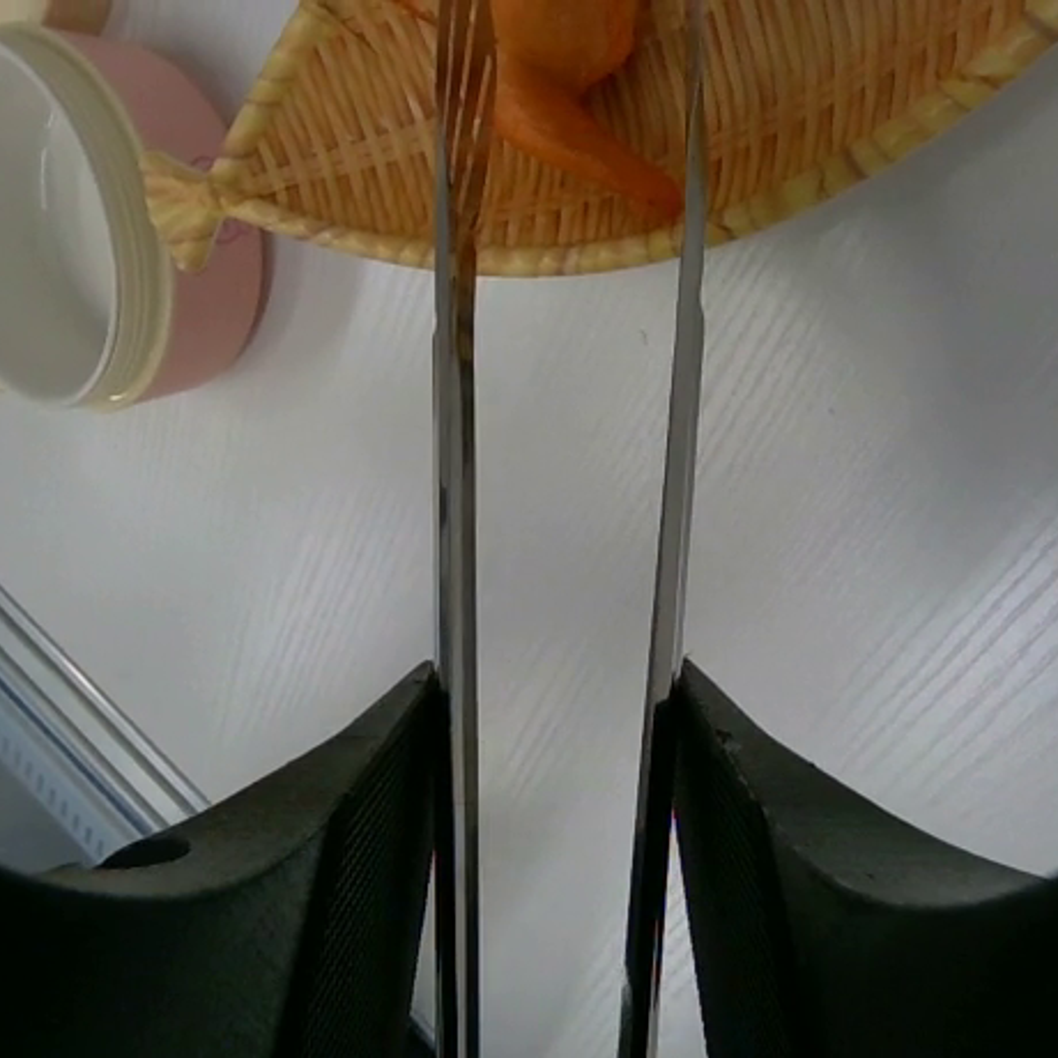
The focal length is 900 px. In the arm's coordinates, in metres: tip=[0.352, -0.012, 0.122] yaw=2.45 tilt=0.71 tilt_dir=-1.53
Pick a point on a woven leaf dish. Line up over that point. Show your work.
Woven leaf dish: at (822, 86)
Where the gripper would land: (763, 506)
Gap right in the picture ≈ 0.009 m
Gap up in the picture ≈ 0.098 m
Picture right, in the arm's axes = (cos(yaw), sin(yaw)) = (cos(2.45), sin(2.45)) = (-0.770, 0.638)
Picture up, in the arm's axes = (-sin(yaw), cos(yaw)) = (-0.638, -0.770)
Move = gap right × picture right + gap up × picture up = 0.009 × (-0.770, 0.638) + 0.098 × (-0.638, -0.770) = (-0.069, -0.070) m
New position = tip + move = (0.352, -0.012) + (-0.069, -0.070) = (0.283, -0.082) m
Length of the move = √((-0.069)² + (-0.070)²) = 0.098 m
Lined up to begin with (within 0.02 m)? 0.098 ≥ 0.02, so no
